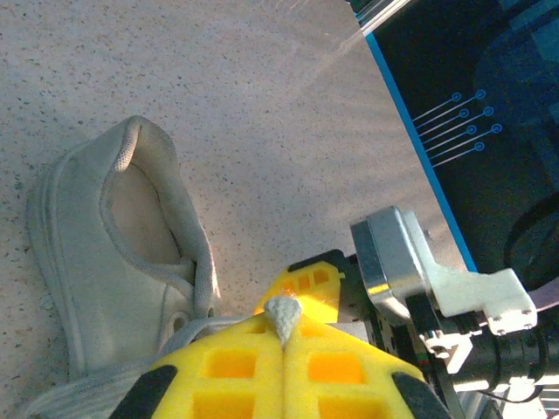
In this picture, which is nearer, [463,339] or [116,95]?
[463,339]

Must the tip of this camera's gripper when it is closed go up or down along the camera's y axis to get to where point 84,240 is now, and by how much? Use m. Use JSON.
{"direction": "up", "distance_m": 0.019}

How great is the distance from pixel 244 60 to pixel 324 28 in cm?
26.4

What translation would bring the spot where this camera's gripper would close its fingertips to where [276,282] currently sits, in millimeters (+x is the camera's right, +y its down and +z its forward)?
(-3, 15, 135)

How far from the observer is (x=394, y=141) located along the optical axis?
61.8cm

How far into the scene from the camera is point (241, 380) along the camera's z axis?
2.37 inches

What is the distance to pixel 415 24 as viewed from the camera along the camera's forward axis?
2.392 ft

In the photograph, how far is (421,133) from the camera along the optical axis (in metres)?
0.747

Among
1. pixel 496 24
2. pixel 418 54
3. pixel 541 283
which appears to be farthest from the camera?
pixel 418 54

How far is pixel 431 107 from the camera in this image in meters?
0.726

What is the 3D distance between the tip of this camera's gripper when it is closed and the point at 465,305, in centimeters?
8.7

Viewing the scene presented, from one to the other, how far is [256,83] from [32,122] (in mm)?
241

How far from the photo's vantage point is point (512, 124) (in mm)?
635

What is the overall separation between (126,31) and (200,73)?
0.241 ft

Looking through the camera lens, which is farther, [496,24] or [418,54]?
[418,54]

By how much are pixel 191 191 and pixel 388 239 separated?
0.609ft

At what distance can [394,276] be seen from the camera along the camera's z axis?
0.135 meters

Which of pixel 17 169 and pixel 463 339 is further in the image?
pixel 17 169

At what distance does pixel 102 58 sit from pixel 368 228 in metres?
0.251

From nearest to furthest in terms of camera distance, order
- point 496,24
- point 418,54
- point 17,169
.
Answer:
1. point 17,169
2. point 496,24
3. point 418,54

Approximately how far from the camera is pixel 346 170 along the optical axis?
0.466 metres

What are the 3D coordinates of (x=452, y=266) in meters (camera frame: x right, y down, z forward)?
(0.308, 0.102, 0.600)

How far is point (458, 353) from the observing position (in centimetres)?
16.4

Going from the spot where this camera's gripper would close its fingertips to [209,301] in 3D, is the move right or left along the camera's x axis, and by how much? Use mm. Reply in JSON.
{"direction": "left", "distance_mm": 35}

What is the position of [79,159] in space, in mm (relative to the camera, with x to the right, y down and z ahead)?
(-102, -25, 171)

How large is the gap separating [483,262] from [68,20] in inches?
30.26

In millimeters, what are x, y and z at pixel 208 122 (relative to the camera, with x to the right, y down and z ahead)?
(-68, -82, 323)
